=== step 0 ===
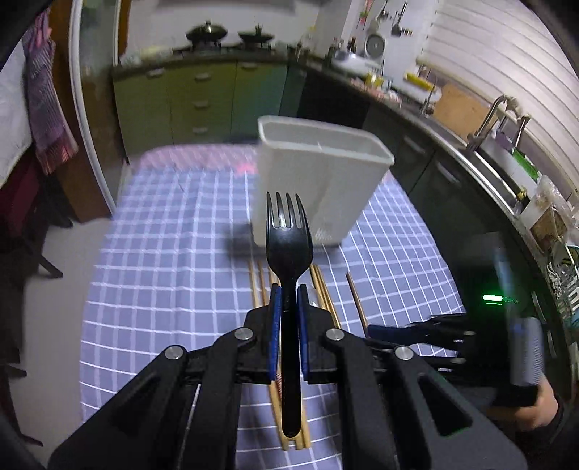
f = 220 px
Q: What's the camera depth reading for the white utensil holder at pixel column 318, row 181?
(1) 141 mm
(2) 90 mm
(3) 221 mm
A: (3)
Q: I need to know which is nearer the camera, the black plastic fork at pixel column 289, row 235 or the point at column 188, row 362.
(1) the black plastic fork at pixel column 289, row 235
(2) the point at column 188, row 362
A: (2)
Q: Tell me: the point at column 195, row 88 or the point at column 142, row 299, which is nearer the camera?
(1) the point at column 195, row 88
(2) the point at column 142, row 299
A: (2)
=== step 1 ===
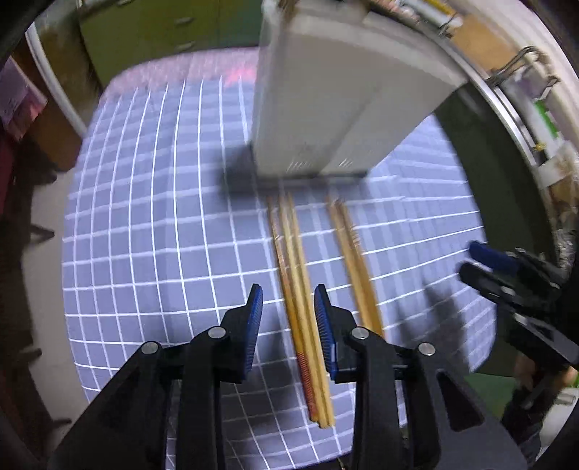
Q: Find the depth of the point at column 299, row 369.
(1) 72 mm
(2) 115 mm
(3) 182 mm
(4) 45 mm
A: (3)
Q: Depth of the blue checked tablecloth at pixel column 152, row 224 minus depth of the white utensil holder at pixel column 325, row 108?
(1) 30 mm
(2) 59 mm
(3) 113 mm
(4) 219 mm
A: (2)
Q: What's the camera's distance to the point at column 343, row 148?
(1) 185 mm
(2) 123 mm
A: (1)
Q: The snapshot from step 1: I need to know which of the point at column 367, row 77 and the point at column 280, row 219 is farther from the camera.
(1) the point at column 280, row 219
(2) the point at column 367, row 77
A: (1)
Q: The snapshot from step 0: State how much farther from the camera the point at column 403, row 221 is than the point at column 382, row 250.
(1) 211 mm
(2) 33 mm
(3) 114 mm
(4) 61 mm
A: (4)
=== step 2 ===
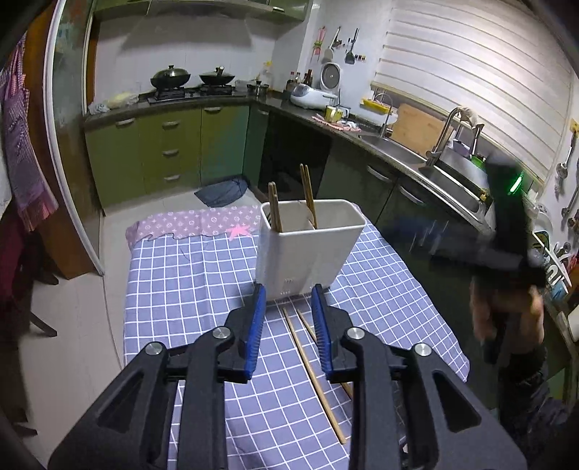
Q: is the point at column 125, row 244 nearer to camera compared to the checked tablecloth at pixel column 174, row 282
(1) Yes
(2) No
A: (2)
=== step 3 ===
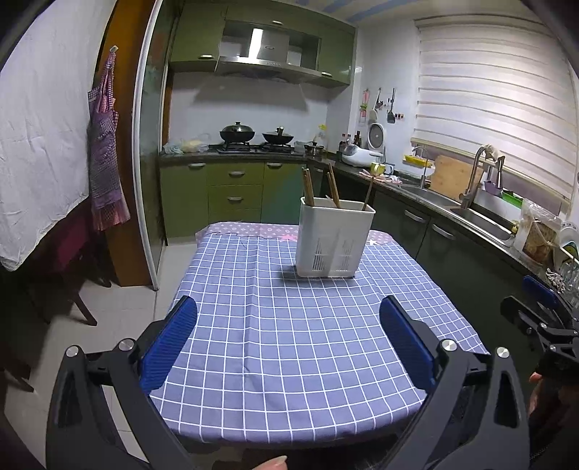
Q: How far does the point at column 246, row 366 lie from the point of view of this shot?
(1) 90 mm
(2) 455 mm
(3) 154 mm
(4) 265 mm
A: (4)
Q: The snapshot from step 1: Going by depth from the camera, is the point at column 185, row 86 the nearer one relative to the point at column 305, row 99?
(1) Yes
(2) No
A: (2)
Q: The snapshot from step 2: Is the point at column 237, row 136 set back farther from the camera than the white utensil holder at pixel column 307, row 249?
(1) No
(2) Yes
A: (2)
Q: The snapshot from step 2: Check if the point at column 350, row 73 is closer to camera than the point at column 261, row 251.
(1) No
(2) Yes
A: (1)
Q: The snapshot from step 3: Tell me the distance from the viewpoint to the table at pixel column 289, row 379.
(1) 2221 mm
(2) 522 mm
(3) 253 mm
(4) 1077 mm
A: (3)
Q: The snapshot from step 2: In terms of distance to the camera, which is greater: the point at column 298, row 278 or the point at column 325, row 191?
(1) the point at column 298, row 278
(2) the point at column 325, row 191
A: (2)
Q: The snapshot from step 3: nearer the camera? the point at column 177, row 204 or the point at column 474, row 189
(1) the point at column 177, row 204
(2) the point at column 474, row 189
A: (2)
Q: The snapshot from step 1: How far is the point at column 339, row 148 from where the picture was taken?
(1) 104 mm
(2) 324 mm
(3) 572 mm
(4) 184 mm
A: (4)
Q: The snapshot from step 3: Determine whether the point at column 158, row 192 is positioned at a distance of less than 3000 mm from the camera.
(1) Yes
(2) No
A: (1)
